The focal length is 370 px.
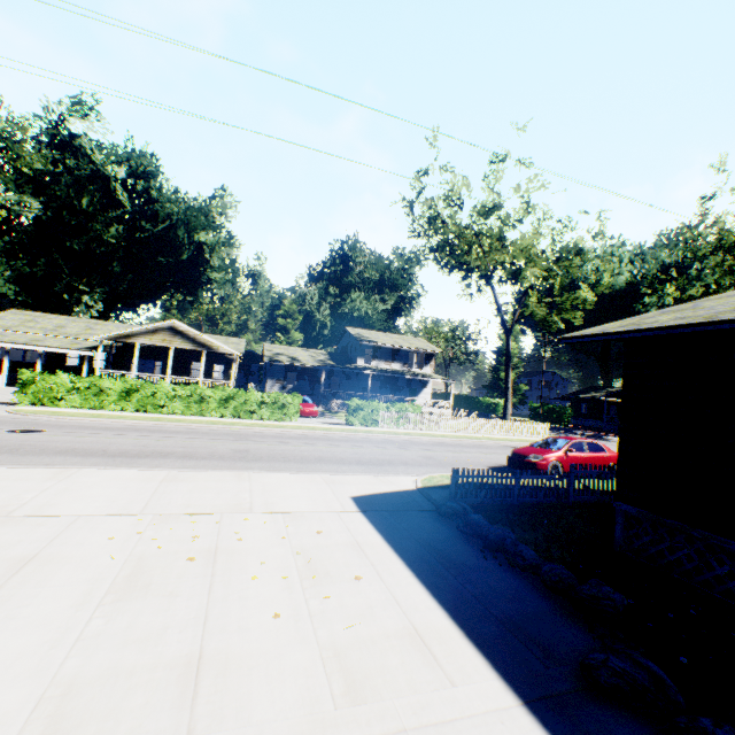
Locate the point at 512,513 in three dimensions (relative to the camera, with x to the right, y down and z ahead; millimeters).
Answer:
(3817, 3847, 9656)

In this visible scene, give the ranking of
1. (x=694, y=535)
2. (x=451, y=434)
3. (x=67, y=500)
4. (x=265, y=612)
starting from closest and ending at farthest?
(x=265, y=612), (x=694, y=535), (x=67, y=500), (x=451, y=434)

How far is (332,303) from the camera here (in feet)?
204

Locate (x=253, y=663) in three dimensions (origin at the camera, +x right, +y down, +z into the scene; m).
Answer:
(-1.19, 3.09, 3.84)

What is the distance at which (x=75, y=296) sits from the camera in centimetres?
5353

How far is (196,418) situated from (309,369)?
21.2m

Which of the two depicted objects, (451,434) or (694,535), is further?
(451,434)

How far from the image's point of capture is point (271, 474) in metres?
11.0

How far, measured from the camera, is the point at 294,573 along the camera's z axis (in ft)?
18.6

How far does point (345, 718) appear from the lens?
10.9ft

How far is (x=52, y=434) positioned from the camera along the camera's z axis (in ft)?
44.4

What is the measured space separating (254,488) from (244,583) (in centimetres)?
434

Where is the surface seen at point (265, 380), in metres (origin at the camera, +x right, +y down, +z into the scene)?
(-11.95, 1.55, 43.22)

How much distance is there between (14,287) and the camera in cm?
4859

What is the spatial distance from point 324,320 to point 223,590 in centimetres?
5681

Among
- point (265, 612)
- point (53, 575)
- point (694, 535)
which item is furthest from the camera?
point (694, 535)

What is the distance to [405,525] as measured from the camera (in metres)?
8.13

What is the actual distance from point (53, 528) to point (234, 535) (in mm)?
3015

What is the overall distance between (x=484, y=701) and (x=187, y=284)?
71.0 meters

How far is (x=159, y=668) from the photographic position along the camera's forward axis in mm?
3648

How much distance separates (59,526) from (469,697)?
7.00m

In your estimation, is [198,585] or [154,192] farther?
[154,192]

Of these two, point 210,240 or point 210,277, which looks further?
point 210,277
